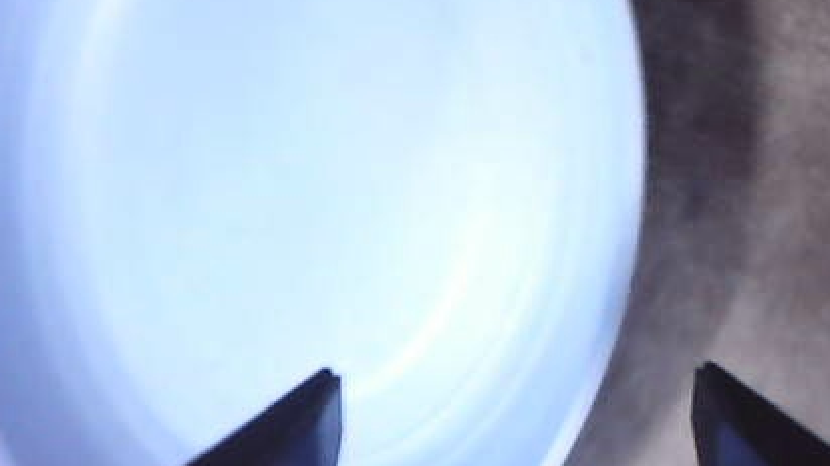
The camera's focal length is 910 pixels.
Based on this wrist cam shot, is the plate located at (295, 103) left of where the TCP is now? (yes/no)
yes
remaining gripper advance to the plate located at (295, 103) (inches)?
4.1 in
